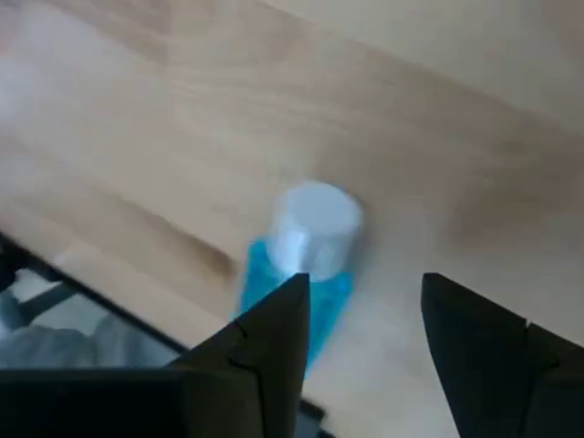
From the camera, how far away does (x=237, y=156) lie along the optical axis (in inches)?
5.01

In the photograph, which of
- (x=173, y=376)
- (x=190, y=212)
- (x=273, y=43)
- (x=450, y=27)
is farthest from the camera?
(x=190, y=212)

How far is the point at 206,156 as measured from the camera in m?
0.134

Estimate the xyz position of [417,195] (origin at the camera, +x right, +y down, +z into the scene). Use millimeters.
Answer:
(34, -6, 103)

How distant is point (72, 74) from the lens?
14.3 centimetres

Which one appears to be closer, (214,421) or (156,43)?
(214,421)

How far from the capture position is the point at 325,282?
124mm

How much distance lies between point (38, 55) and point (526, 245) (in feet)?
0.558

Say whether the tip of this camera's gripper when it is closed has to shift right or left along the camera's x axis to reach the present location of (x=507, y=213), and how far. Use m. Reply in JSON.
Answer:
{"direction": "right", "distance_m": 0.034}

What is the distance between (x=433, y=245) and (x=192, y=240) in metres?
0.098

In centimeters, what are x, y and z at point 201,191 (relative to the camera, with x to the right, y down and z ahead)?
(-3.2, -1.0, 14.5)

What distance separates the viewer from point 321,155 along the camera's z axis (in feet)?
0.365

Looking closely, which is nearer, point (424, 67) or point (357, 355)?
point (424, 67)

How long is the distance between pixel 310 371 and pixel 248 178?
0.100m

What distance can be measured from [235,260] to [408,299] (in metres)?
0.069

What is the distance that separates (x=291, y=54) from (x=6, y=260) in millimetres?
235

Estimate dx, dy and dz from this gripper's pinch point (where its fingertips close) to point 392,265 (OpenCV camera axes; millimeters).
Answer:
(11, -4, 14)

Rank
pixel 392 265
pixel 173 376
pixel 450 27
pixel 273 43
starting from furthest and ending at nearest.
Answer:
pixel 392 265
pixel 273 43
pixel 450 27
pixel 173 376

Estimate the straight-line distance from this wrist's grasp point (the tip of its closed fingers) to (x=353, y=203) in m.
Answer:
0.024

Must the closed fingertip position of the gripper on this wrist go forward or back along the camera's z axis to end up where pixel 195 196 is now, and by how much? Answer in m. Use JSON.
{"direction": "forward", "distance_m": 0.041}

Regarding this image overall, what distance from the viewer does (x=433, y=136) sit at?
3.64 inches

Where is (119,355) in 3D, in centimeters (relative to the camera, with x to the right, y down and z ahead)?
(-10.0, 8.0, 23.8)

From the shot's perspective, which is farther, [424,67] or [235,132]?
[235,132]

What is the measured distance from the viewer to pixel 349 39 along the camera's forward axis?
0.090m

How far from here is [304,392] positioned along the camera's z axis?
193 millimetres

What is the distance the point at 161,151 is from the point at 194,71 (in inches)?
1.46

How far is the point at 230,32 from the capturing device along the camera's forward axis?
10.4 cm
